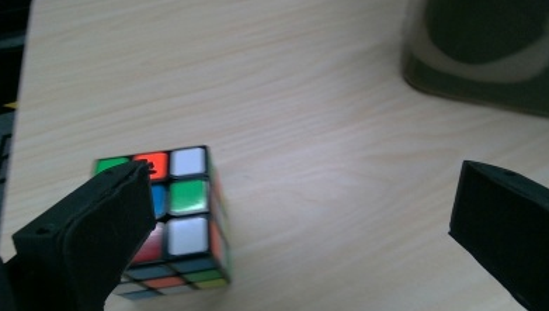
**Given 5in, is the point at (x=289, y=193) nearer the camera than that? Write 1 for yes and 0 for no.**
0

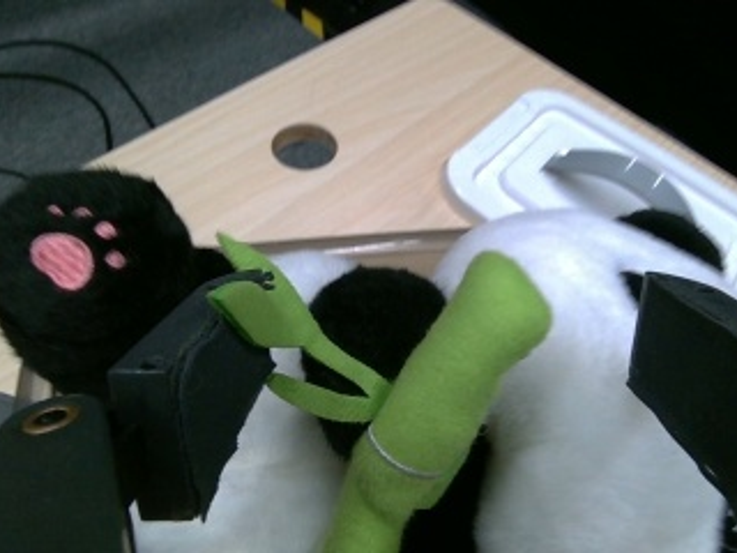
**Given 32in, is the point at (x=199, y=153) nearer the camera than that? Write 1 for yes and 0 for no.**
1

